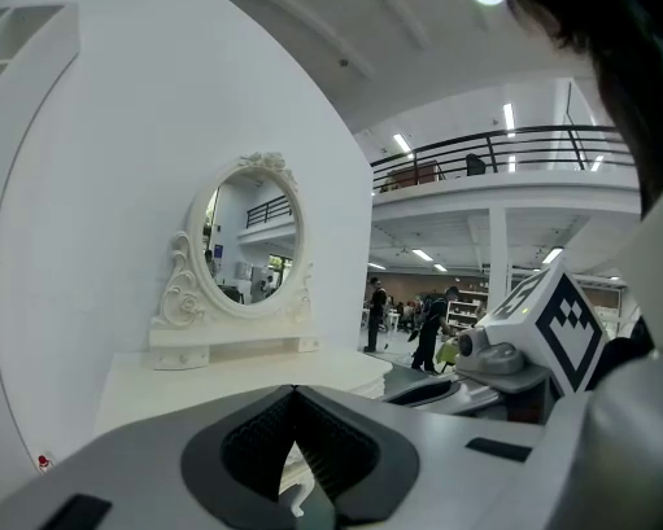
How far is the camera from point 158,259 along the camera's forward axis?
1.632 ft

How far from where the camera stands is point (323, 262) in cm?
105.2

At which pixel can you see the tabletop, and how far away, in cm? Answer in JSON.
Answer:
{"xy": [225, 379], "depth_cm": 43.4}

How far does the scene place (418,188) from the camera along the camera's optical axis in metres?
2.97

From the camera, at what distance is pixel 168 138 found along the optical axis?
50.0 cm

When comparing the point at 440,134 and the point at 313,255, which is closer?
the point at 313,255

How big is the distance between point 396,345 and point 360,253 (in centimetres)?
415.1

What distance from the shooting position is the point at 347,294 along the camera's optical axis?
4.018 ft

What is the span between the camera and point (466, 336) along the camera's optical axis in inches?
5.57

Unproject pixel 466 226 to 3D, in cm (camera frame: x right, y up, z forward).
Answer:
(240.7, 72.6, 324.2)

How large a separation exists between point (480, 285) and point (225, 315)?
7848 mm

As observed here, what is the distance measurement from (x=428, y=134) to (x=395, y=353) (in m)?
5.75

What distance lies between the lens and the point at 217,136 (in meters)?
0.64

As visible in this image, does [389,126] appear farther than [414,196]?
Yes

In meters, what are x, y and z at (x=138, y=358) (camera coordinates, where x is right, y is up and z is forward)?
(-0.589, -0.278, 0.379)

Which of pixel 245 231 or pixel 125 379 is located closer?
pixel 125 379

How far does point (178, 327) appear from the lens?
49.4 centimetres

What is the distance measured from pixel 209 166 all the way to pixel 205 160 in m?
0.03
